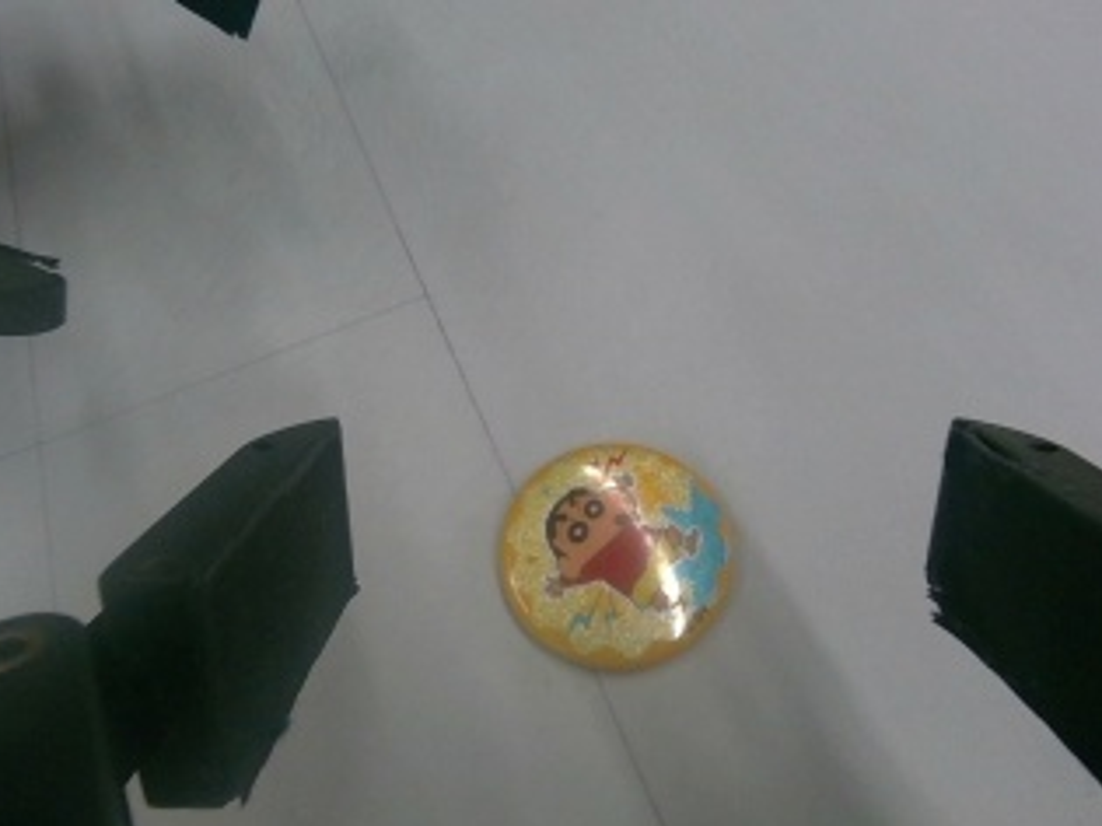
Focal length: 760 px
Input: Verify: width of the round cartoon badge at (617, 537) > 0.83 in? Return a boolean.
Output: True
